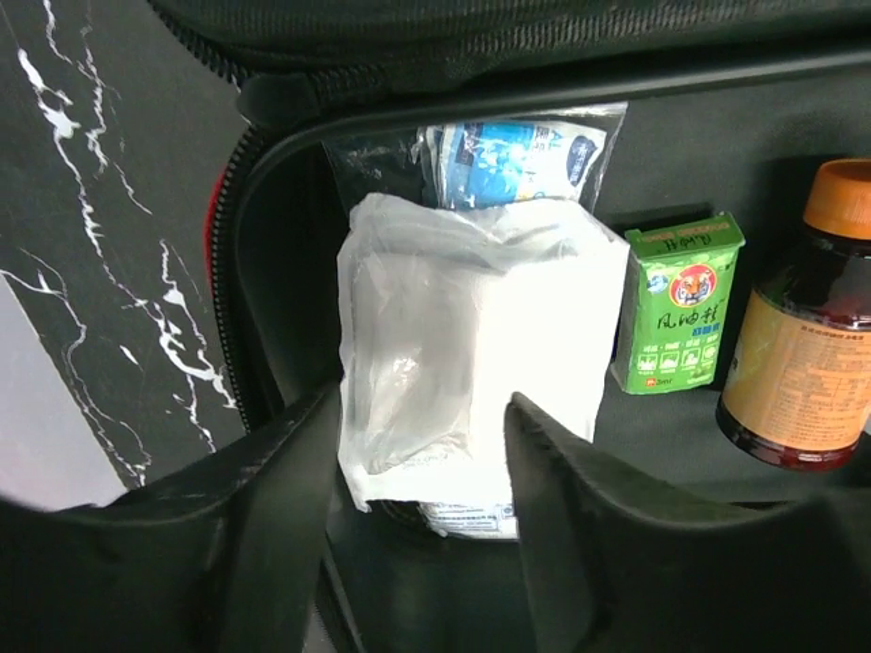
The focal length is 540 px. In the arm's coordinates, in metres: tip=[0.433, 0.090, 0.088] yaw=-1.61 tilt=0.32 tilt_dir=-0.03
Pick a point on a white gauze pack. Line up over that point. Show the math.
White gauze pack: pixel (470, 309)
Spot straight below the gripper: (420, 364)
Offset right in the image ≈ 0.014 m
Offset up in the image ≈ 0.019 m
Image right, in the arm's axes = (cos(yaw), sin(yaw)) = (cos(-1.61), sin(-1.61)) = (-0.039, -0.999)
Image up, in the arm's axes = (-sin(yaw), cos(yaw)) = (0.999, -0.039)
Move = offset right × image right + offset up × image up = 0.014 × (-0.039, -0.999) + 0.019 × (0.999, -0.039) = (0.018, -0.015) m
Target = tip + move = (0.433, 0.090) + (0.018, -0.015) = (0.451, 0.075) m
Distance to move = √(0.018² + (-0.015)²) = 0.023 m
Lined up before moving (within 0.02 m)? 0.023 ≥ 0.02, so no
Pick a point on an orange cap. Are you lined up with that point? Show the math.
Orange cap: pixel (839, 203)
Spot straight below the gripper: (420, 364)
Offset right in the image ≈ 0.118 m
Offset up in the image ≈ 0.047 m
Image right, in the arm's axes = (cos(yaw), sin(yaw)) = (cos(-1.61), sin(-1.61)) = (-0.039, -0.999)
Image up, in the arm's axes = (-sin(yaw), cos(yaw)) = (0.999, -0.039)
Move = offset right × image right + offset up × image up = 0.118 × (-0.039, -0.999) + 0.047 × (0.999, -0.039) = (0.042, -0.120) m
Target = tip + move = (0.433, 0.090) + (0.042, -0.120) = (0.475, -0.030) m
Distance to move = √(0.042² + (-0.120)²) = 0.127 m
Lined up (within 0.02 m)? 0.127 ≥ 0.02, so no
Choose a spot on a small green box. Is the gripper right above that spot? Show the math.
Small green box: pixel (682, 265)
Spot straight below the gripper: (420, 364)
Offset right in the image ≈ 0.081 m
Offset up in the image ≈ 0.024 m
Image right, in the arm's axes = (cos(yaw), sin(yaw)) = (cos(-1.61), sin(-1.61)) = (-0.039, -0.999)
Image up, in the arm's axes = (-sin(yaw), cos(yaw)) = (0.999, -0.039)
Move = offset right × image right + offset up × image up = 0.081 × (-0.039, -0.999) + 0.024 × (0.999, -0.039) = (0.021, -0.082) m
Target = tip + move = (0.433, 0.090) + (0.021, -0.082) = (0.454, 0.008) m
Distance to move = √(0.021² + (-0.082)²) = 0.085 m
Lined up (within 0.02 m)? 0.085 ≥ 0.02, so no
